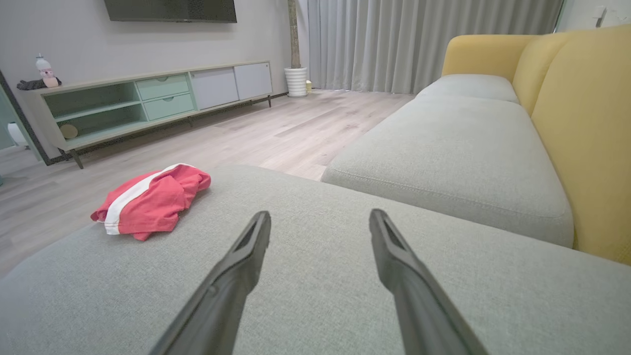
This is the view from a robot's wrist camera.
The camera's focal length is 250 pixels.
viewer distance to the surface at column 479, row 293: 24.7 centimetres.
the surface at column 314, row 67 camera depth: 412.0 centimetres.
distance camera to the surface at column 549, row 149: 77.3 centimetres.
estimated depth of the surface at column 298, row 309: 24.2 centimetres.
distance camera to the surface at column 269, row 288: 26.7 centimetres.
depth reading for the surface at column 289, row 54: 361.1 centimetres.
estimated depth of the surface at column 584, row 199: 48.3 centimetres.
